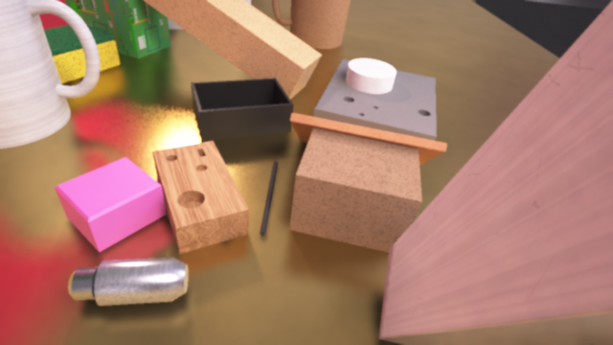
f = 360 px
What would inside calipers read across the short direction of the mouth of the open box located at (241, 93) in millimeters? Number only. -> 50
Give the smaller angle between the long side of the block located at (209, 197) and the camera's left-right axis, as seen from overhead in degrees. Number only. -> 63
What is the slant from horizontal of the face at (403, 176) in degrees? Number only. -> 0
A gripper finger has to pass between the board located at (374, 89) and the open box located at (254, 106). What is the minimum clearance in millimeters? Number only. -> 28
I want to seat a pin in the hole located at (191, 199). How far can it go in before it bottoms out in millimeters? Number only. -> 10
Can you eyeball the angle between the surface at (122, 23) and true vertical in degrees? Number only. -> 0
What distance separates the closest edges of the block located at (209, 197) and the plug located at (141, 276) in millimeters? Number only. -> 15
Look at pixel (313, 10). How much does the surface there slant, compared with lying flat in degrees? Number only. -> 88
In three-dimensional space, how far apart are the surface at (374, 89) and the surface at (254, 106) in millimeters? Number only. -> 146
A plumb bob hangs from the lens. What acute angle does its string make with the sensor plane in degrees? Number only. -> 38
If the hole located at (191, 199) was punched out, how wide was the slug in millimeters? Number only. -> 16
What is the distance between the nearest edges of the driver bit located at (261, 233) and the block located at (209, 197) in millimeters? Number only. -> 7
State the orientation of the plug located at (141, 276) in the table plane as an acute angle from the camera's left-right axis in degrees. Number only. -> 8
